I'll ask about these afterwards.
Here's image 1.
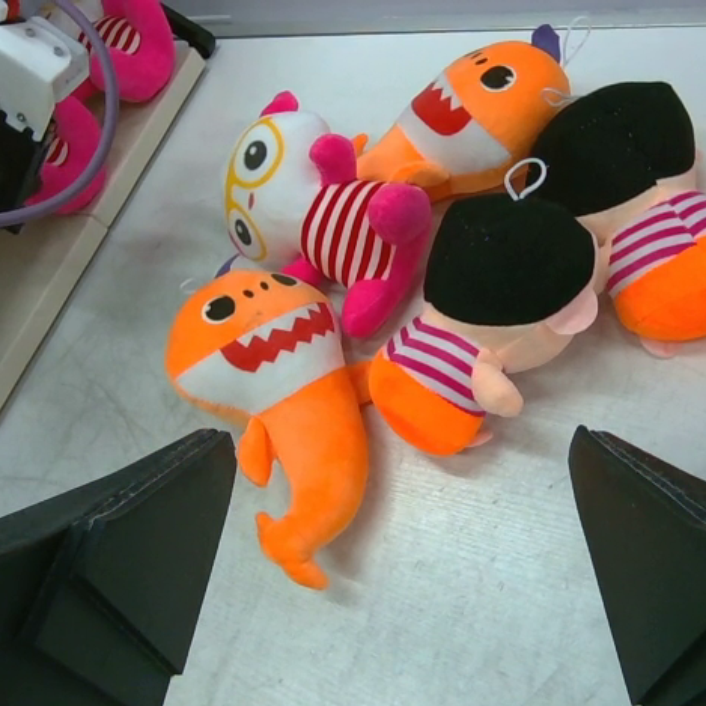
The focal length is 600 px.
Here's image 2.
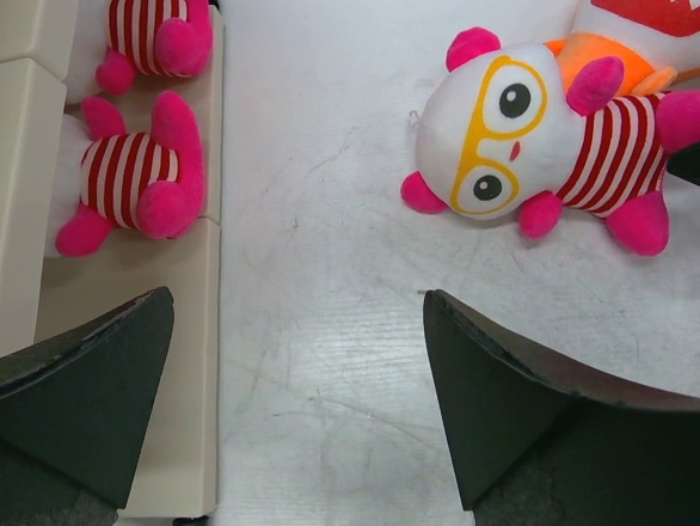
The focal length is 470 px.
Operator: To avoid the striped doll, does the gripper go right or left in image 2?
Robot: right
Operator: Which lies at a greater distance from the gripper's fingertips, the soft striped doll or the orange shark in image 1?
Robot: the soft striped doll
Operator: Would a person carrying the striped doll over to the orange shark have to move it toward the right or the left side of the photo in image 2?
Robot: right
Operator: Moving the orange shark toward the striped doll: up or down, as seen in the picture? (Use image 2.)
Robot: down
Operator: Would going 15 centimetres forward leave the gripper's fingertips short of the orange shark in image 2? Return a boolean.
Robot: true
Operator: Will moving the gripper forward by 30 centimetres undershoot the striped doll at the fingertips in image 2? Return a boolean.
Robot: false
